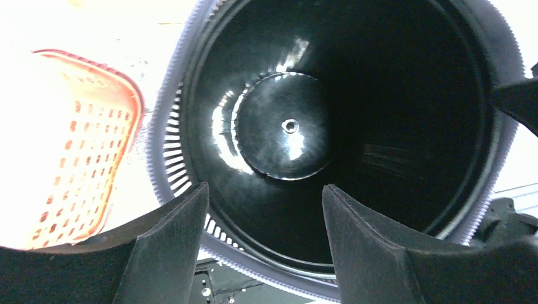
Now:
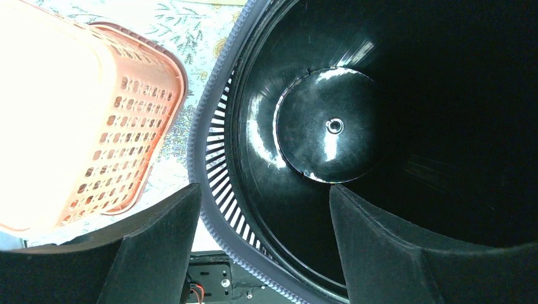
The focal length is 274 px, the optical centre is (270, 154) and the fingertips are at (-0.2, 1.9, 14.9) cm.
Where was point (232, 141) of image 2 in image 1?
[189, 147]
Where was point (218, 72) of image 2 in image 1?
[167, 85]
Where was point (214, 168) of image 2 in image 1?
[175, 177]
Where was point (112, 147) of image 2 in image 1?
[72, 172]
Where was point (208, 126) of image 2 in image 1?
[163, 134]
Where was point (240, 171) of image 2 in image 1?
[203, 178]
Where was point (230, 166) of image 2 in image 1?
[192, 173]
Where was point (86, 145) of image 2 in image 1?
[46, 172]
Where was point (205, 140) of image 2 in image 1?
[164, 148]
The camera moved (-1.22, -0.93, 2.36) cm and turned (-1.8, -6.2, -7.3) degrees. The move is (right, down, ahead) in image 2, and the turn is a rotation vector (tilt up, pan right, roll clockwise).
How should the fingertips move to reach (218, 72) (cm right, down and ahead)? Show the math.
Same point in image 1: (167, 85)
Lens distortion: small
With the camera's turn undone = (167, 85) rotated by (1.8, 6.2, 7.3) degrees = (209, 68)
Parallax in x = 209 − 218 = -9 px, too small to triangulate
Depth ≈ 15.8 cm
Right of the camera = (x − centre x) × depth / focal length = (218 − 270) × 15.8 / 274 = -3.0 cm
Down from the camera = (y − centre y) × depth / focal length = (72 − 154) × 15.8 / 274 = -4.7 cm
Offset = (right, down, depth) − fingertips = (-3.0, -4.7, 15.8) − (-0.2, 1.9, 14.9) = (-2.8, -6.6, 0.9) cm
Between the fingers? no
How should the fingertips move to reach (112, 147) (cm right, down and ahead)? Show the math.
Same point in image 1: (72, 172)
Lens distortion: small
With the camera's turn undone = (72, 172) rotated by (1.8, 6.2, 7.3) degrees = (114, 141)
Parallax in y = 141 − 147 = -6 px, too small to triangulate
Depth ≈ 32.8 cm
Right of the camera ≈ -19.1 cm
Down from the camera ≈ -0.9 cm
Offset = (right, down, depth) − fingertips = (-19.1, -0.9, 32.8) − (-0.2, 1.9, 14.9) = (-18.9, -2.8, 17.9) cm
Between the fingers? no
